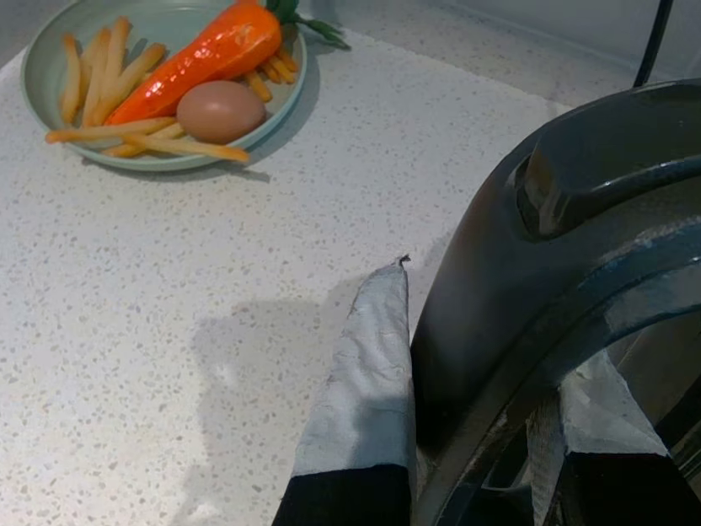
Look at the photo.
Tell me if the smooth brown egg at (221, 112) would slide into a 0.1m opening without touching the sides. yes
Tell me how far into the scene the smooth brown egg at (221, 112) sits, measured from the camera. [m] 0.374m
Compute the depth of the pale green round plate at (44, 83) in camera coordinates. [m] 0.397m
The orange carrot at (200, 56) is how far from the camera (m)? 0.391m
